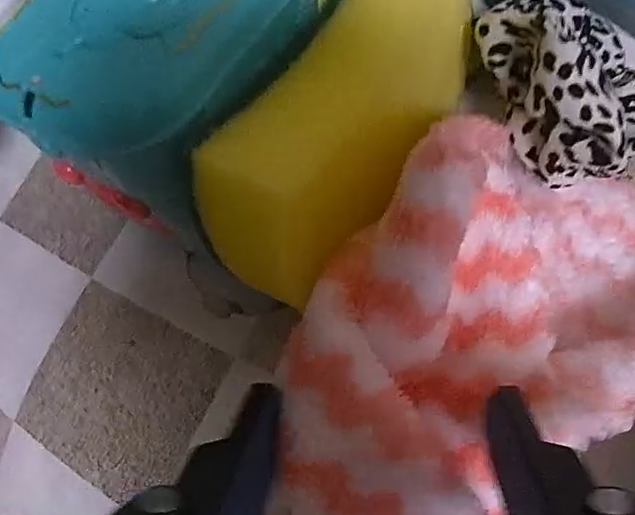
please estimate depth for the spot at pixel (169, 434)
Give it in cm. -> 15.9cm
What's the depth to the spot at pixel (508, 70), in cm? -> 13.9cm
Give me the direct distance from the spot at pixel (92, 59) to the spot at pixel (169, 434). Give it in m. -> 0.110m
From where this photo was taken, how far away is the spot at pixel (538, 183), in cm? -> 15.1cm
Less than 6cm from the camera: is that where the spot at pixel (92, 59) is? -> no
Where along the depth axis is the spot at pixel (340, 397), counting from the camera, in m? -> 0.104m
